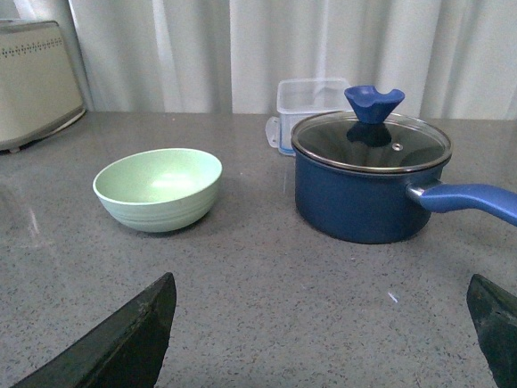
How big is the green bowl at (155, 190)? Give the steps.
Real span: about 12.5 cm
Edge pixels: (94, 189), (217, 189)
Span in the image = 217 - 94 = 123 px
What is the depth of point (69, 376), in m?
0.062
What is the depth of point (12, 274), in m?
0.335
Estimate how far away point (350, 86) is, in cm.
73.0
